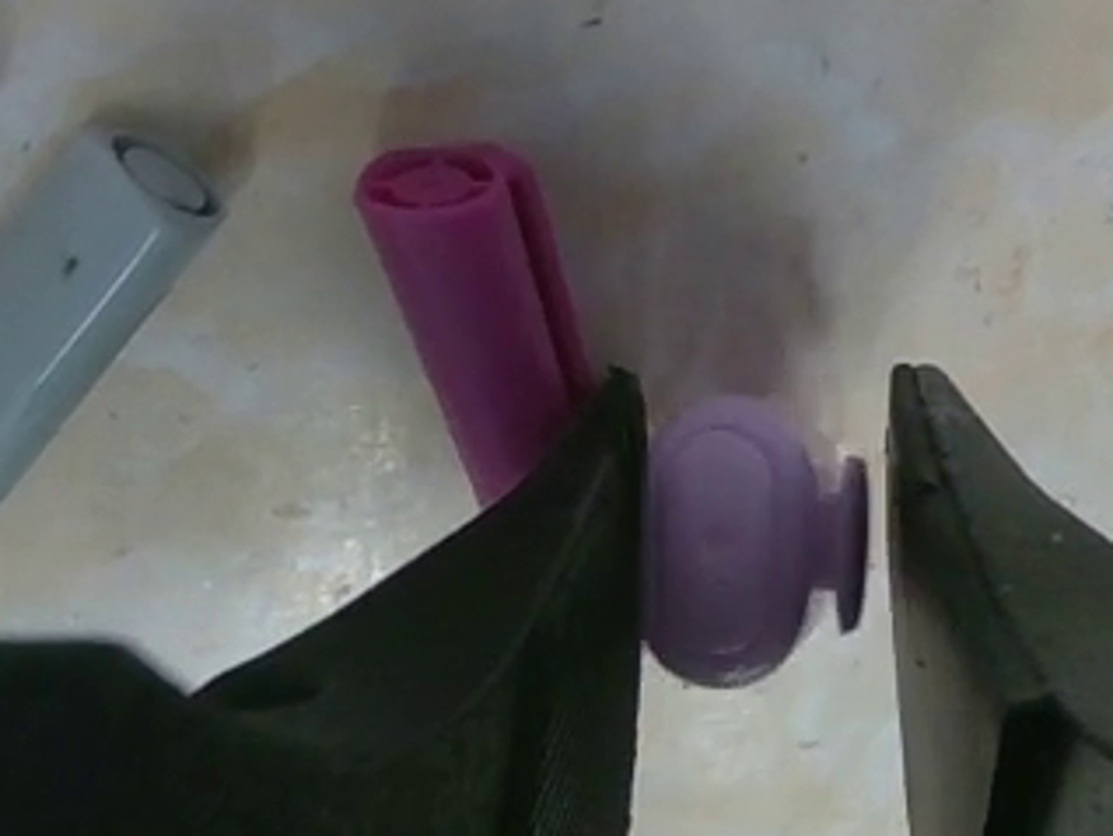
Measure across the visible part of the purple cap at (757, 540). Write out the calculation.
Physical span ≈ 2.5 cm
Edges: (748, 682), (766, 403)
Span in the image = sqrt((766 - 748)^2 + (682 - 403)^2) = 280 px
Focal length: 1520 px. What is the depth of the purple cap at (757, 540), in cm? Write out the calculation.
Depth = focal length * physical span / span in the image = 1520 * 2.5 / 280 = 13.6 cm
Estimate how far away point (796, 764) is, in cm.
20.0
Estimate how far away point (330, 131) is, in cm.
12.2
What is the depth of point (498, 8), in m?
0.122
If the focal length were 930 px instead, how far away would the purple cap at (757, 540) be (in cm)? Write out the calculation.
Depth = focal length * physical span / span in the image = 930 * 2.5 / 280 = 8.3 cm
